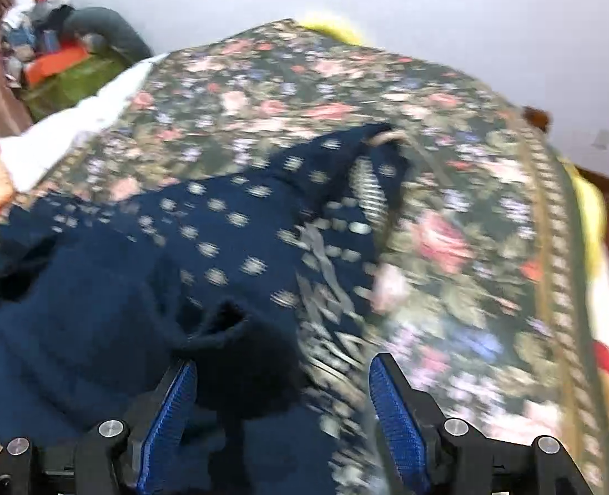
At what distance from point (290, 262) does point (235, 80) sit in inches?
18.00

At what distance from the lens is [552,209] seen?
261mm

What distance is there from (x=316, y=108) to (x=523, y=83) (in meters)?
1.196

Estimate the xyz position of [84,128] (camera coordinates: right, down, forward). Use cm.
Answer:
(-43.9, -25.1, 55.6)

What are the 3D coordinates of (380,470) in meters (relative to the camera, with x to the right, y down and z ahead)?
(0.039, 0.108, 0.138)

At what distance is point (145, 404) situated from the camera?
7.8 cm

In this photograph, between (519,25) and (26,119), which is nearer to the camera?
(519,25)

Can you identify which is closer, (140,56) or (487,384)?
(487,384)

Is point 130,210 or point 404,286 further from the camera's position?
point 130,210

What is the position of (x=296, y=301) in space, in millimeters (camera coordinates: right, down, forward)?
(-4, 30, 186)

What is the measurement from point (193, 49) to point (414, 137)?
1.998 ft

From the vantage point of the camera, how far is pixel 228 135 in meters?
0.357

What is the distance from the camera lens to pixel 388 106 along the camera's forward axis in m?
0.395

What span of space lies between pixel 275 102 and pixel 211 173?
269 millimetres

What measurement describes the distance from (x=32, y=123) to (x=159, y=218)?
1.757m

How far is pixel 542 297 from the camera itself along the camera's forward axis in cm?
22.1

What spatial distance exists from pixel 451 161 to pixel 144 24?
165.8cm

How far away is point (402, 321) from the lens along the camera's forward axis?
0.663 ft

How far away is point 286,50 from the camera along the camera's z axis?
1.838 ft

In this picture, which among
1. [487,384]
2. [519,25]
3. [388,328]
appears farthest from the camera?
[519,25]

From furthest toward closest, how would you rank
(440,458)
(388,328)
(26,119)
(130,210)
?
(26,119) → (130,210) → (388,328) → (440,458)

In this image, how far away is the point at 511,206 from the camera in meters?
0.270

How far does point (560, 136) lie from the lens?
44.40 inches
